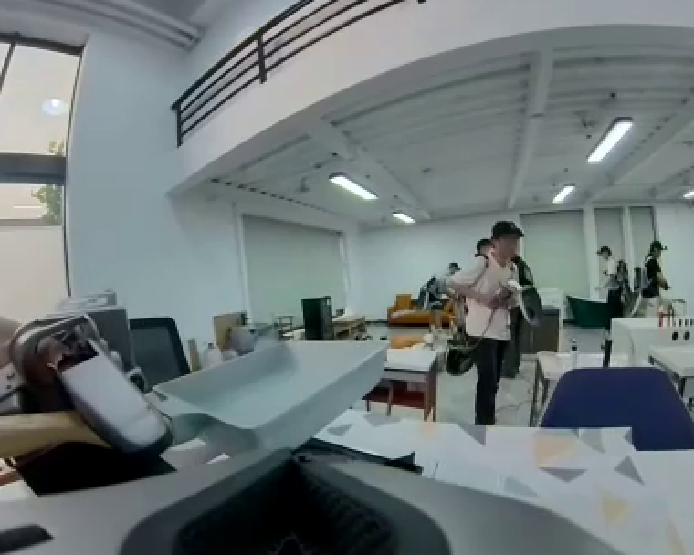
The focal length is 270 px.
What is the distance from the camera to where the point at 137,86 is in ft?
8.39

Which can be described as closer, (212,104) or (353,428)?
(353,428)

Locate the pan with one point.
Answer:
[271,378]

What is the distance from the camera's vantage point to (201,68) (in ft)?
9.49

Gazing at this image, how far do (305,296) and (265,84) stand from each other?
3.74 meters

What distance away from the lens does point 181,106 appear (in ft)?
9.85

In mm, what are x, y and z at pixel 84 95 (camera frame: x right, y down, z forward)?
(-2815, -2239, 2003)

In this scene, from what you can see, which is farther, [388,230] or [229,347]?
[388,230]

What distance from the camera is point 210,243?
11.368 feet

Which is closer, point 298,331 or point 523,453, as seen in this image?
point 523,453

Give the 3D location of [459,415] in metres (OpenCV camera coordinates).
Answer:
(1.106, 1.264, 2.397)

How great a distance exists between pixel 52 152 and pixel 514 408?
550.7 cm

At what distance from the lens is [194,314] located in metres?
3.14

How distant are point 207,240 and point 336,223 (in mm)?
3192

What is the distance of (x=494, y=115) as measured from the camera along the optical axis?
267.6 cm

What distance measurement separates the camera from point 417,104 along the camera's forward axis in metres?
2.51

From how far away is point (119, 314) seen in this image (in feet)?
0.55

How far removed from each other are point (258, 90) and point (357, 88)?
966mm
